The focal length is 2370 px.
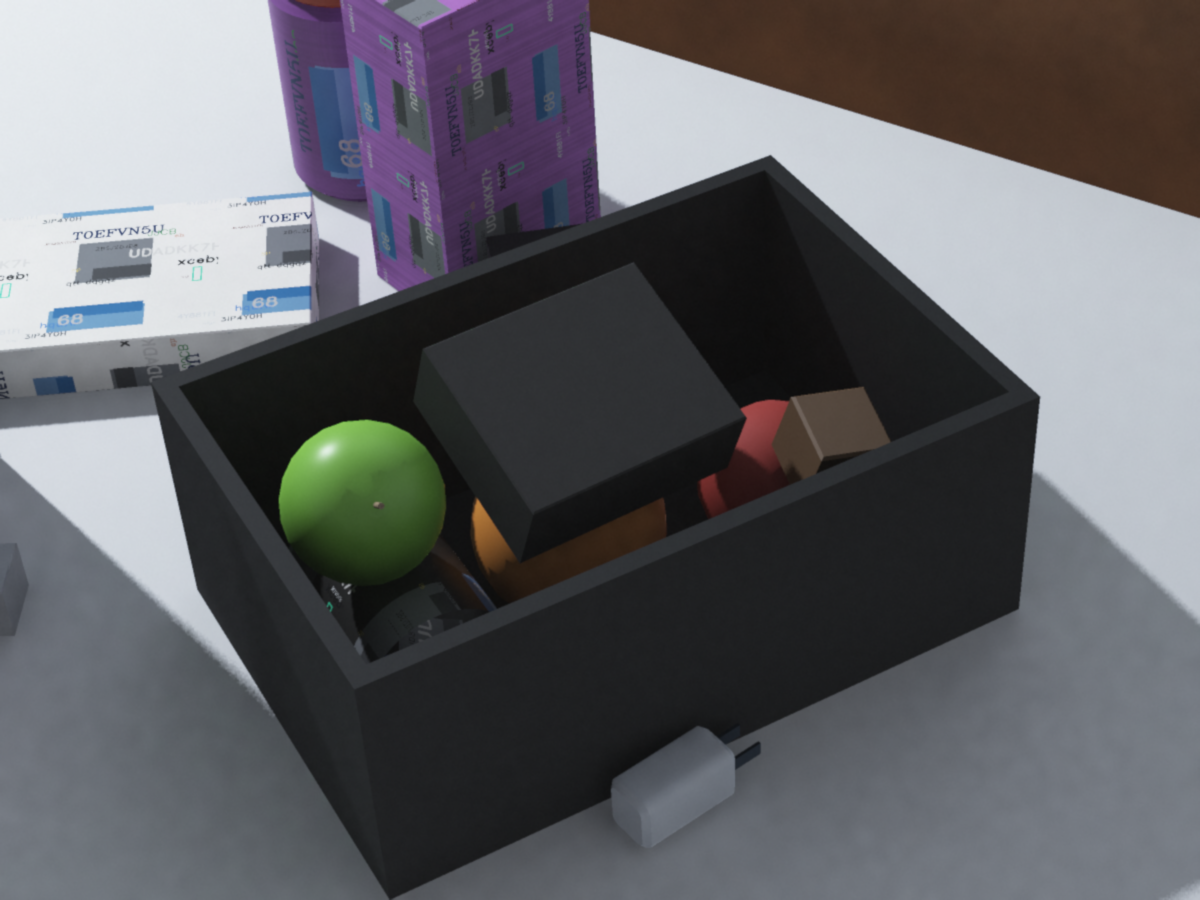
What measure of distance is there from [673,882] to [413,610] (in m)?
0.147

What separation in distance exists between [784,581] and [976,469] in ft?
0.301

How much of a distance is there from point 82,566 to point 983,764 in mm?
410

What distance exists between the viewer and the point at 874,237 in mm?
1224

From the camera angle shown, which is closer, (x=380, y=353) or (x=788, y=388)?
(x=380, y=353)

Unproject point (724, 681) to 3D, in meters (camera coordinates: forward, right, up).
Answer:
(0.946, 0.050, -0.092)

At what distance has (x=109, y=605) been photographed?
3.438 ft

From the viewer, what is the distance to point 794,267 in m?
1.075

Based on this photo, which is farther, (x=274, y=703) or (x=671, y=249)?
(x=671, y=249)

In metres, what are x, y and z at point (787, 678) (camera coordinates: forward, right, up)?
(0.966, 0.076, -0.093)

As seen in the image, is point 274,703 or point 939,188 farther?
point 939,188

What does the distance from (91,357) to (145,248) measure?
0.077 m

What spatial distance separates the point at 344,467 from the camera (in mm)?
912

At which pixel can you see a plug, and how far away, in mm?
(677,784), 922 mm

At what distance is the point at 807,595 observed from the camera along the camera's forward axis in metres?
0.940

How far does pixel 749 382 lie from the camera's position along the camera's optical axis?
3.731 ft

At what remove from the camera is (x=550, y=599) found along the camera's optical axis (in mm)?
869

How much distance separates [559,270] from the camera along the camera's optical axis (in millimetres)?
1039
